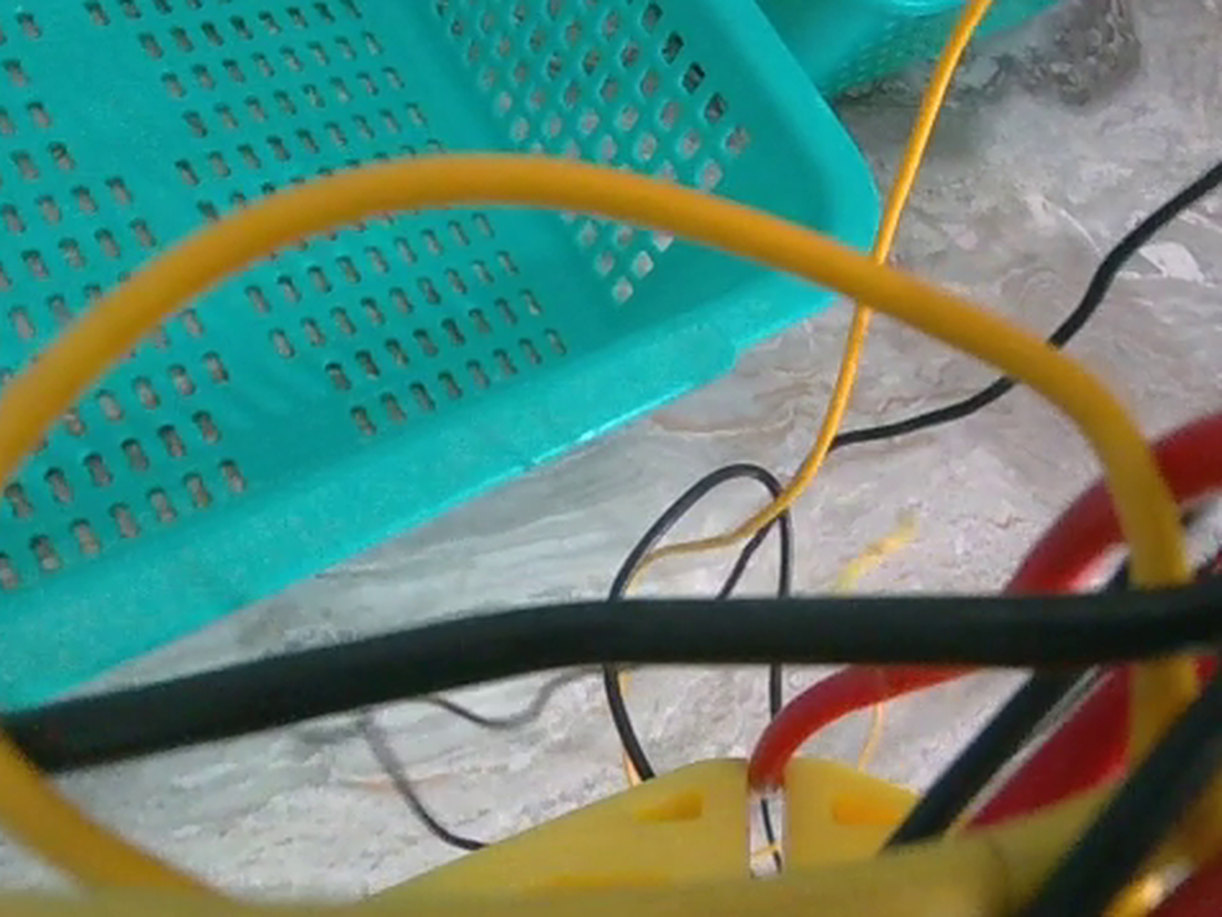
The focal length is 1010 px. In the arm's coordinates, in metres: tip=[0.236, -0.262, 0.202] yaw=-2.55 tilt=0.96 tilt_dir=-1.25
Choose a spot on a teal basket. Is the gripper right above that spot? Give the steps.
Teal basket: at (180, 19)
Where the gripper would land: (490, 890)
Gap right in the image ≈ -0.124 m
Gap up in the image ≈ 0.241 m
Image right, in the arm's axes = (cos(yaw), sin(yaw)) = (cos(-2.55), sin(-2.55)) = (-0.830, -0.558)
Image up, in the arm's axes = (-sin(yaw), cos(yaw)) = (0.558, -0.830)
Move = gap right × image right + gap up × image up = -0.124 × (-0.830, -0.558) + 0.241 × (0.558, -0.830) = (0.237, -0.131) m
Target = tip + move = (0.236, -0.262) + (0.237, -0.131) = (0.473, -0.393) m
Distance to move = √(0.237² + (-0.131)²) = 0.271 m
Lined up (within 0.02 m)? 0.271 ≥ 0.02, so no
